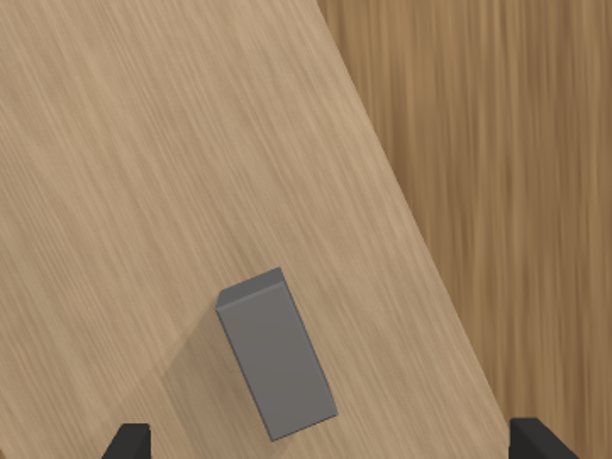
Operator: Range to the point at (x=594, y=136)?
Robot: 294 mm.
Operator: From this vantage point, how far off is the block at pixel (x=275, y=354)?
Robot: 251 mm.
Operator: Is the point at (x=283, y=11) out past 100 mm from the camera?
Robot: Yes.
